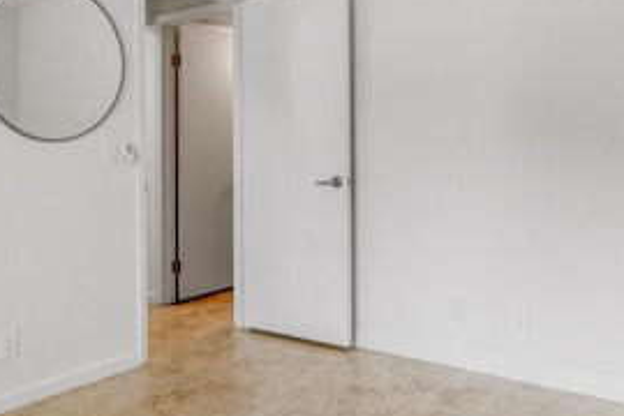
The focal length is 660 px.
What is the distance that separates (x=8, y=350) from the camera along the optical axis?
9.49 feet

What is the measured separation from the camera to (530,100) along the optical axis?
9.68ft

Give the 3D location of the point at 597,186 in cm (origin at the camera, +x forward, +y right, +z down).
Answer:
(282, 121, -11)

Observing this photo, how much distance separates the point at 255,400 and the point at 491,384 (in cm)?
108

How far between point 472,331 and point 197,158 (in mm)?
2397

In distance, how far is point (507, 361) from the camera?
10.4 feet

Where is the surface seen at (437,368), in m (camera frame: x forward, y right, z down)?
(3.32, 0.61, 0.77)

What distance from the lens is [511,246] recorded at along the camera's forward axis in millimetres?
3090

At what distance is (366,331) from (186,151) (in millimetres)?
1918

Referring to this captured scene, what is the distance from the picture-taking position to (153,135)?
4587 millimetres

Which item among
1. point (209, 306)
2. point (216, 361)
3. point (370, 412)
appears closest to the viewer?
point (370, 412)

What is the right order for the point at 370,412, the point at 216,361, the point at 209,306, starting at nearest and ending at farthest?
the point at 370,412
the point at 216,361
the point at 209,306

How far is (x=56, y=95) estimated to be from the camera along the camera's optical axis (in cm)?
296

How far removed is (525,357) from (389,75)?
152 cm

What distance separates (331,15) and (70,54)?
1353mm

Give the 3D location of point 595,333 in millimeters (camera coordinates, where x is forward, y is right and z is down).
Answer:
(2916, 1215, 528)

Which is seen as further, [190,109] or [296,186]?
[190,109]

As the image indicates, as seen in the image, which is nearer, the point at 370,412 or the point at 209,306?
the point at 370,412

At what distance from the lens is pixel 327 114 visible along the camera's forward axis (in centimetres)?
353

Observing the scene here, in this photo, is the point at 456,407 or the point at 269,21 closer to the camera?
the point at 456,407

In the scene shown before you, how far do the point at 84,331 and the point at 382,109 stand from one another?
185 cm

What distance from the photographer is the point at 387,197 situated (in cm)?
348

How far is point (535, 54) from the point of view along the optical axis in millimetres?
2920
